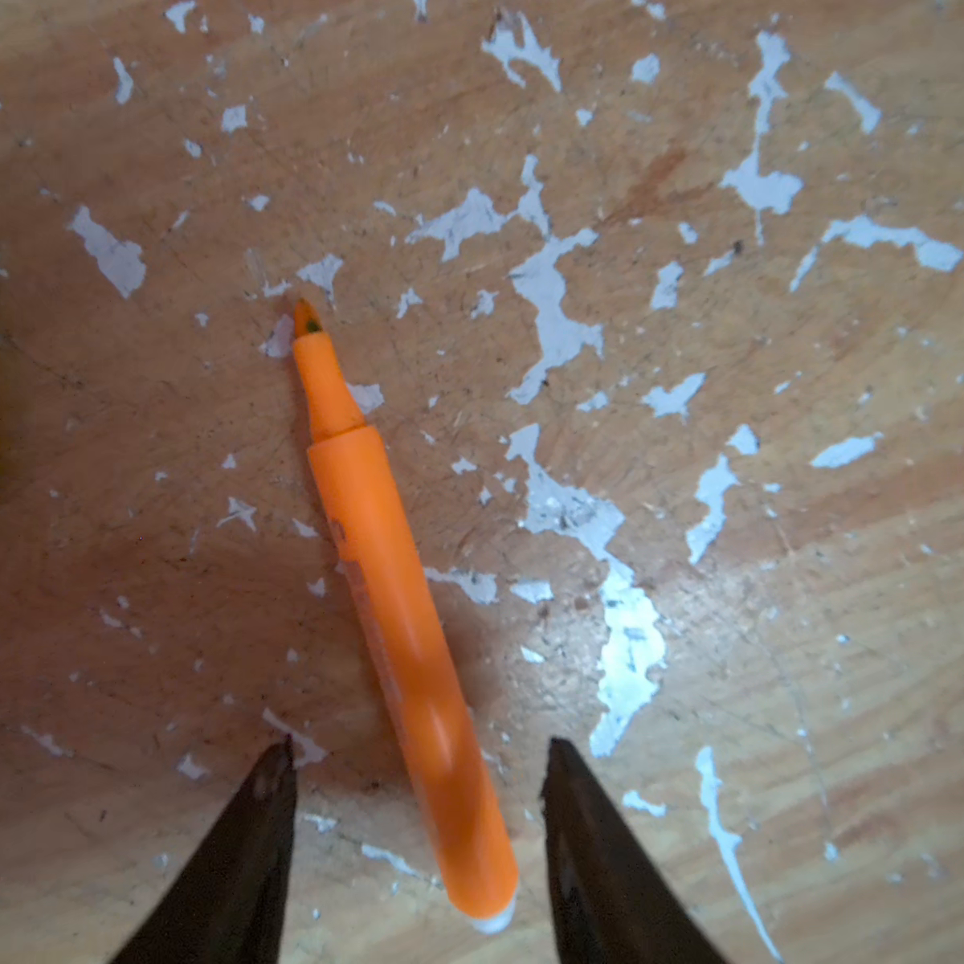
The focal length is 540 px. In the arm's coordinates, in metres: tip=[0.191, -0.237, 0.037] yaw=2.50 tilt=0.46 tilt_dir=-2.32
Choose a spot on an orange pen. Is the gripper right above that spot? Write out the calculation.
Orange pen: at (394, 600)
Where the gripper would land: (400, 737)
Offset right in the picture ≈ -0.001 m
Offset up in the picture ≈ 0.026 m
Picture right, in the arm's axes = (cos(yaw), sin(yaw)) = (cos(2.50), sin(2.50)) = (-0.801, 0.598)
Picture up, in the arm's axes = (-sin(yaw), cos(yaw)) = (-0.598, -0.801)
Move = offset right × picture right + offset up × picture up = -0.001 × (-0.801, 0.598) + 0.026 × (-0.598, -0.801) = (-0.015, -0.021) m
Goal = tip + move = (0.191, -0.237) + (-0.015, -0.021) = (0.176, -0.258) m
Length of the move = √((-0.015)² + (-0.021)²) = 0.026 m
Lined up (within 0.02 m)? 0.026 ≥ 0.02, so no
